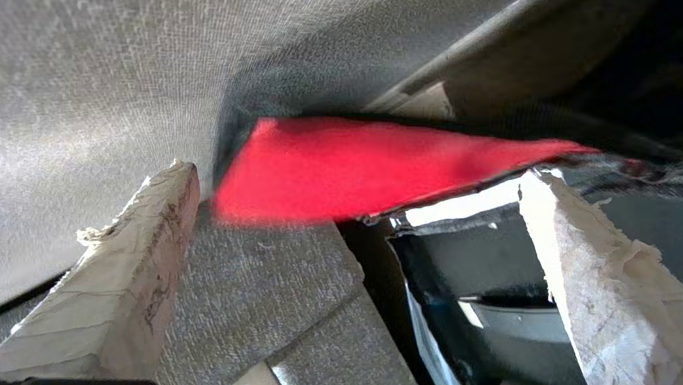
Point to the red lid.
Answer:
[376, 165]

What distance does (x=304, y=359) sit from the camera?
2.327ft

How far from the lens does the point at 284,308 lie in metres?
0.678

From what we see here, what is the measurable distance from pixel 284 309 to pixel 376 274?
7.81 inches

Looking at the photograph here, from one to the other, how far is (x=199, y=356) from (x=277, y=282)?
6.33 inches

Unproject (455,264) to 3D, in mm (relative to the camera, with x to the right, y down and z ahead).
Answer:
(103, 65, 379)

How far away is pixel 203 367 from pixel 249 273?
6.15 inches

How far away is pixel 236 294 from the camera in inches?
25.65

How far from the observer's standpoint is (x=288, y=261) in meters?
0.691

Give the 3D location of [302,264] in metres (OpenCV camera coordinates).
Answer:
(-0.065, 0.121, 0.700)

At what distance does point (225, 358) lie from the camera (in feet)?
2.077

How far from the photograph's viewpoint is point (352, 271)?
73.1 cm

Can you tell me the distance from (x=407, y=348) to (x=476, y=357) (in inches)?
15.96

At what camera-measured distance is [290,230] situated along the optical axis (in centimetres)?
69.7

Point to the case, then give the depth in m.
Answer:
(492, 256), 0.334 m

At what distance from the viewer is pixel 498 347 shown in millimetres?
388
